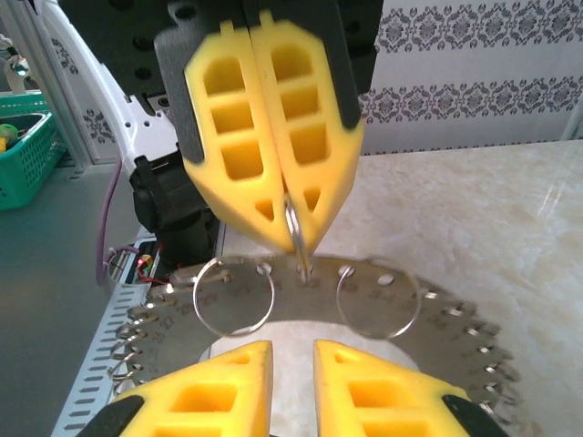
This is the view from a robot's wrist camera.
1. From the camera, how far is the green basket at (x=27, y=147) in mm?
About 574 mm.
2. The spot at (x=236, y=332) or the spot at (x=54, y=280), farther from camera?
The spot at (x=54, y=280).
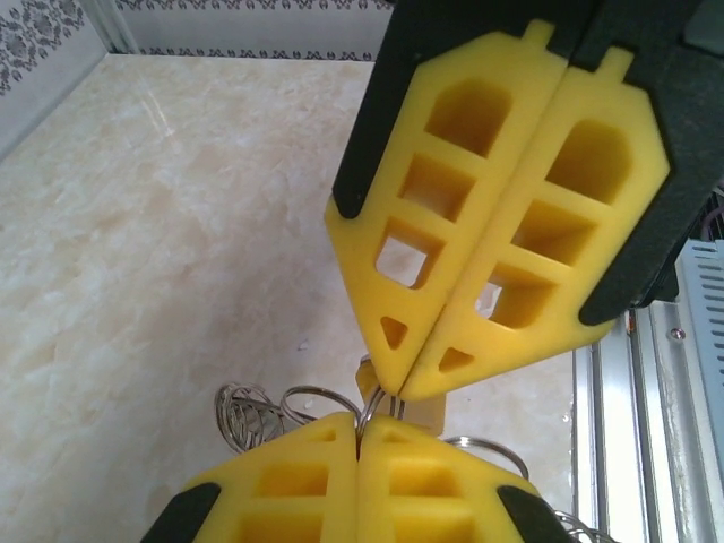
3. From the camera, how far is the spot at (x=592, y=367) in mm?
About 342 mm.
4. The spot at (x=287, y=464) or the spot at (x=27, y=170), farther from camera?
The spot at (x=27, y=170).
